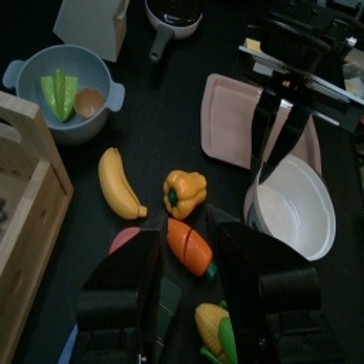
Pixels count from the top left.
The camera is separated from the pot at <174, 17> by 44.3 cm.
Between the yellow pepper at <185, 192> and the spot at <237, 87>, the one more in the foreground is the yellow pepper at <185, 192>.
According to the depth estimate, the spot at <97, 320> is 6.8 cm from the camera.
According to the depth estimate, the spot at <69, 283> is 28.1 cm from the camera.
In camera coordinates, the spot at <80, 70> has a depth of 35.9 cm.
